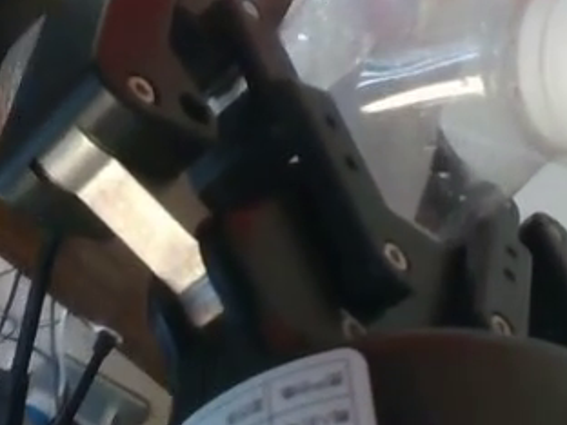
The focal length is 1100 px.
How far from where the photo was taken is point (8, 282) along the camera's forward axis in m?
1.41

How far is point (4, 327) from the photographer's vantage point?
5.100 ft

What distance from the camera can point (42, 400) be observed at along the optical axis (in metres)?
1.60

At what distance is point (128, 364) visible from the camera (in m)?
1.46

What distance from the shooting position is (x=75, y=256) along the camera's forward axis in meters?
1.17

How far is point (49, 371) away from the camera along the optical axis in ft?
4.92
